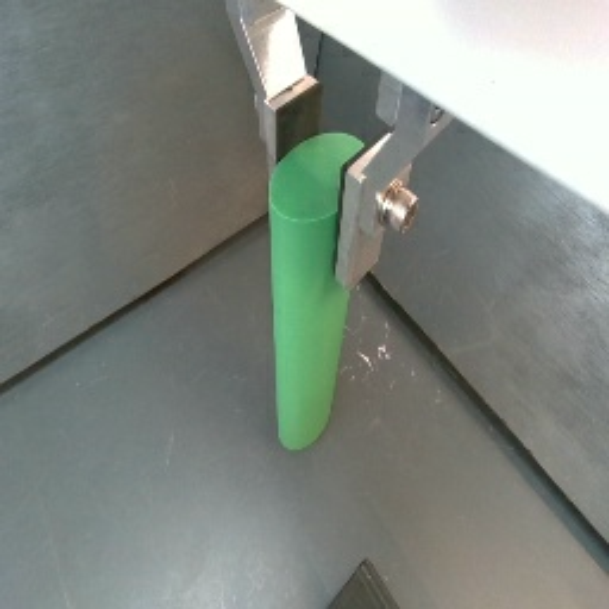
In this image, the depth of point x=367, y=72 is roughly 0.310 metres.
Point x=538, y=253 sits 0.236 metres from the camera.
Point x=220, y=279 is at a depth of 0.304 metres.
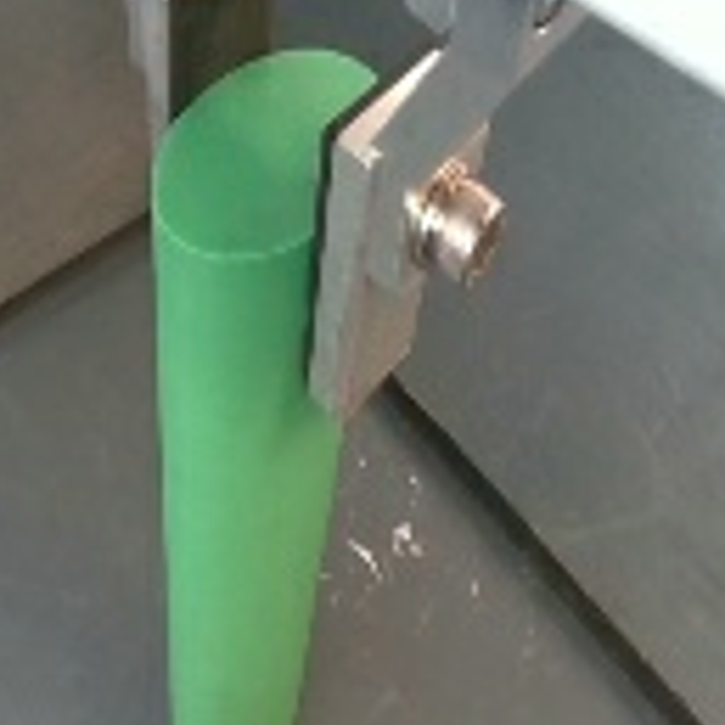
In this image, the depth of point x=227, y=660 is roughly 0.191 metres.
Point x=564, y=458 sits 0.280 metres from the camera.
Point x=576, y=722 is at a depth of 0.263 metres.
